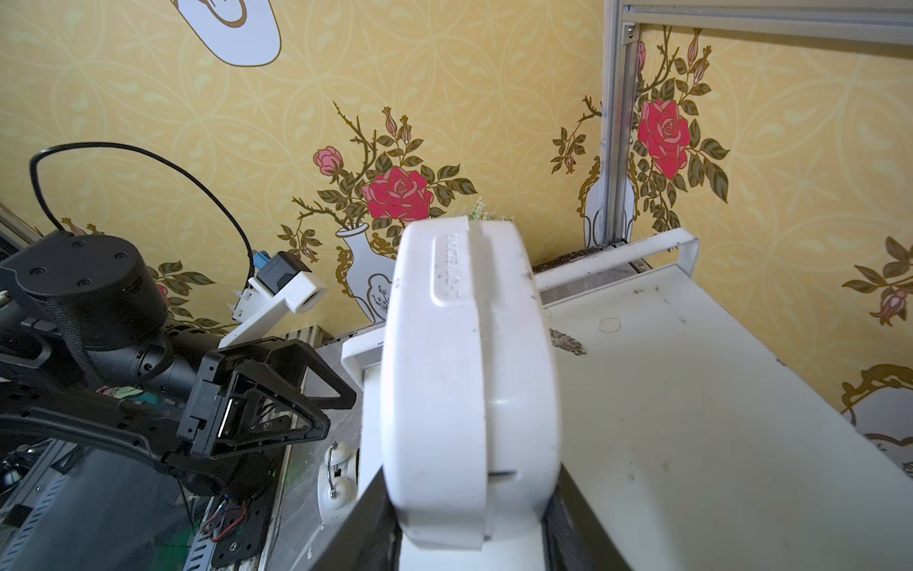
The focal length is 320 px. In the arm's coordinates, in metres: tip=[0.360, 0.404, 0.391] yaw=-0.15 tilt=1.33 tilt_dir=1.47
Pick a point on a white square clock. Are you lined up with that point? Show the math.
White square clock: at (469, 385)
Spot straight below the gripper: (468, 470)
Gap right in the image ≈ 0.008 m
Gap up in the image ≈ -0.001 m
Image right, in the arm's axes = (cos(yaw), sin(yaw)) = (cos(-0.15), sin(-0.15)) = (0.989, -0.149)
Image up, in the arm's axes = (-sin(yaw), cos(yaw)) = (0.149, 0.989)
Move = gap right × image right + gap up × image up = 0.008 × (0.989, -0.149) + (-0.001) × (0.149, 0.989) = (0.008, -0.002) m
Goal = tip + move = (0.360, 0.404) + (0.008, -0.002) = (0.368, 0.402) m
Distance to move = √(0.008² + (-0.002)²) = 0.008 m
Lined up (within 0.02 m)? 0.008 < 0.02, so yes
